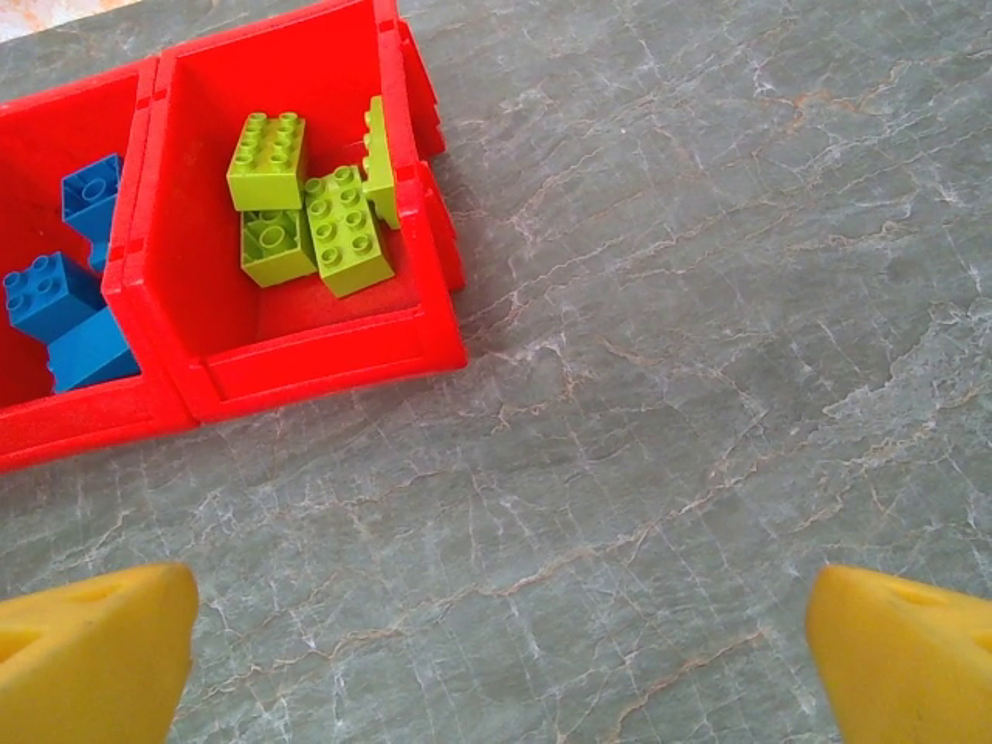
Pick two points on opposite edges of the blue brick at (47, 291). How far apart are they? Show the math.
Physical size ≈ 3.5 cm
Edges: (31, 266), (70, 325)
Size in the image = √((70 − 31)² + (325 − 266)²) = 71 px
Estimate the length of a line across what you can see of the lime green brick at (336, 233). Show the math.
Physical size ≈ 3.1 cm
Edges: (314, 241), (376, 220)
Size in the image = √((376 − 314)² + (241 − 220)²) = 65 px
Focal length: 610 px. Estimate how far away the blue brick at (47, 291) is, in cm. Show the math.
Depth = focal length × physical size / size in the image = 610 × 3.5 / 71 = 30.1 cm
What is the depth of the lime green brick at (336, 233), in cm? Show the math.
Depth = focal length × physical size / size in the image = 610 × 3.1 / 65 = 29.1 cm
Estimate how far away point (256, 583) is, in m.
0.26
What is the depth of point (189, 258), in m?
0.26
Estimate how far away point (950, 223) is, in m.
0.26
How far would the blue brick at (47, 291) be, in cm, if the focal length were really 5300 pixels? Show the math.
Depth = focal length × physical size / size in the image = 5300 × 3.5 / 71 = 261.3 cm
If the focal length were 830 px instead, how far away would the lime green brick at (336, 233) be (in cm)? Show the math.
Depth = focal length × physical size / size in the image = 830 × 3.1 / 65 = 39.6 cm
